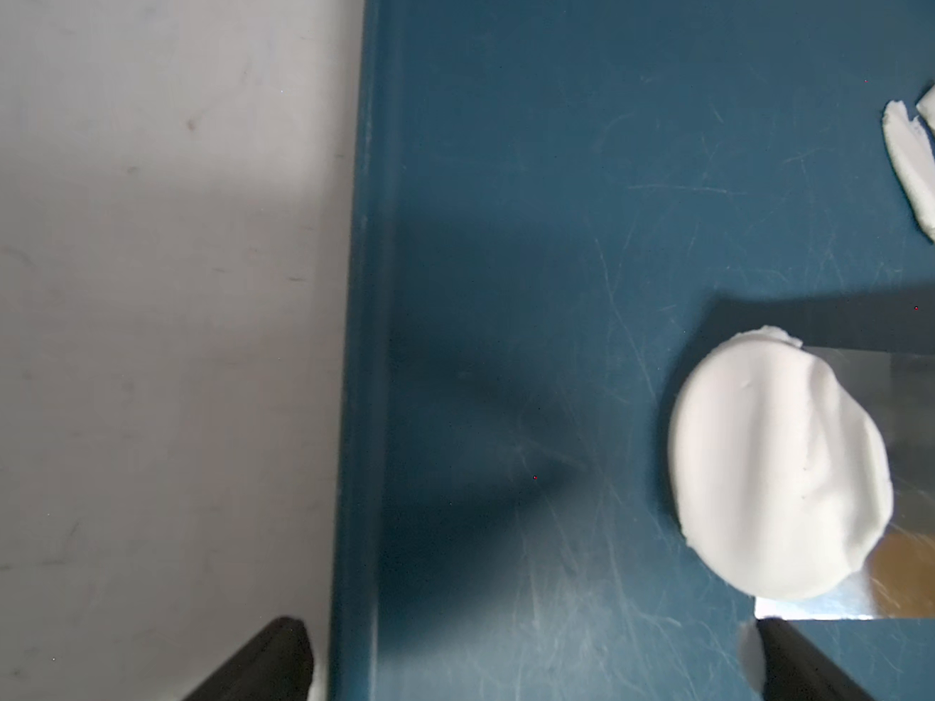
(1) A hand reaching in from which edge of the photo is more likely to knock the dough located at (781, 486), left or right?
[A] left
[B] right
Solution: B
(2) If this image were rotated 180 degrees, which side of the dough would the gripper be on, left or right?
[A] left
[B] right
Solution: B
